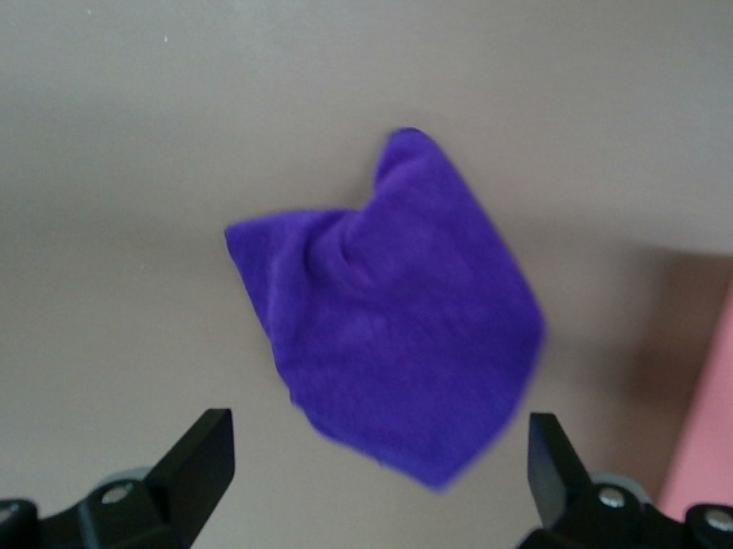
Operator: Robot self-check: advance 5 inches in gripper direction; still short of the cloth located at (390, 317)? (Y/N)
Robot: Y.
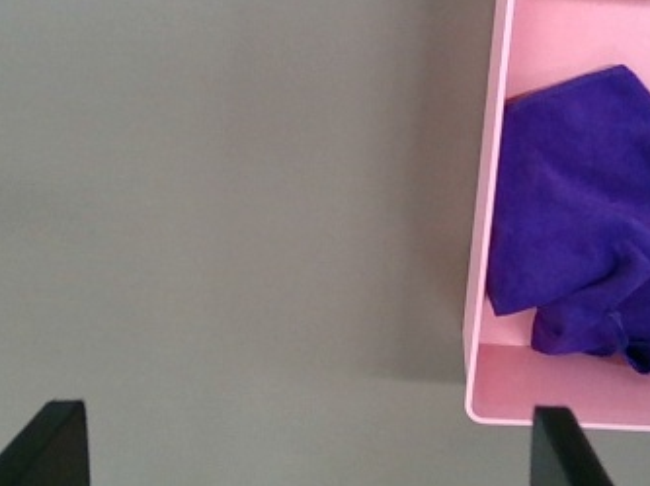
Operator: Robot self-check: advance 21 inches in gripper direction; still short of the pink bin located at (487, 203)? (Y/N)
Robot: N.
